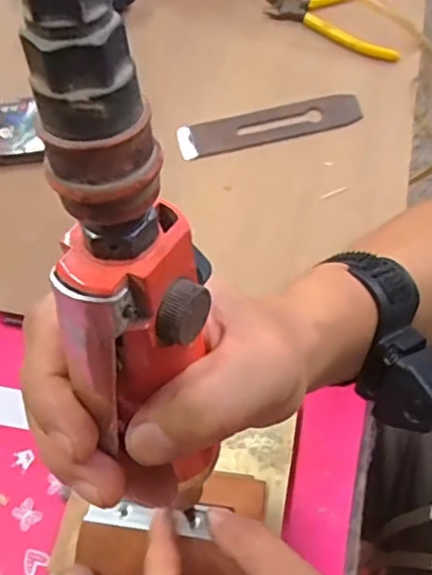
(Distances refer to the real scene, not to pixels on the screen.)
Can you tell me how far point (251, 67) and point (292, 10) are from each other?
86 mm

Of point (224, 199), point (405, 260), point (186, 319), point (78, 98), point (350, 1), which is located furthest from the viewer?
point (350, 1)

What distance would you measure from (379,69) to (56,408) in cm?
50.4

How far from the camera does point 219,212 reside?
509mm

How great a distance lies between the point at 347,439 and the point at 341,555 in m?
0.08

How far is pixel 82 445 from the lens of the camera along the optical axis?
184 mm

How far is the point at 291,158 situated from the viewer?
53.1 centimetres

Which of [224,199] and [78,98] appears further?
[224,199]

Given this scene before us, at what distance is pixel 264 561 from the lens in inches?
11.52

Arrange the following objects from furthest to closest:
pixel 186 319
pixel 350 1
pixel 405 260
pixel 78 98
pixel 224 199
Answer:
pixel 350 1 → pixel 224 199 → pixel 405 260 → pixel 186 319 → pixel 78 98

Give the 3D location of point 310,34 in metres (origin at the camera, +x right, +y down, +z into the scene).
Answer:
(0.095, -0.254, 0.591)

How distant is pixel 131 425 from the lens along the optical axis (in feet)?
0.62

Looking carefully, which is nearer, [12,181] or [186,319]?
[186,319]

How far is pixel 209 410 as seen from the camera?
0.18 meters

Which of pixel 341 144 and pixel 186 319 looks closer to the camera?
pixel 186 319

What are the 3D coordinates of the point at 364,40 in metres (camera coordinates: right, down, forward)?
(0.146, -0.243, 0.575)

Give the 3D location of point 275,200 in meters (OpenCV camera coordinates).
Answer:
(0.052, -0.076, 0.514)

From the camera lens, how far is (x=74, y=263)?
15.8 cm

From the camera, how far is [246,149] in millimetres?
536

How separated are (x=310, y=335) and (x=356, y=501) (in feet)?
0.66

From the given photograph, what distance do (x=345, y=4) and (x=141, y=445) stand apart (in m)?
0.52

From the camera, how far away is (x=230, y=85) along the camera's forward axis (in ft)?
1.89

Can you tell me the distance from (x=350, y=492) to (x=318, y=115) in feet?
1.10
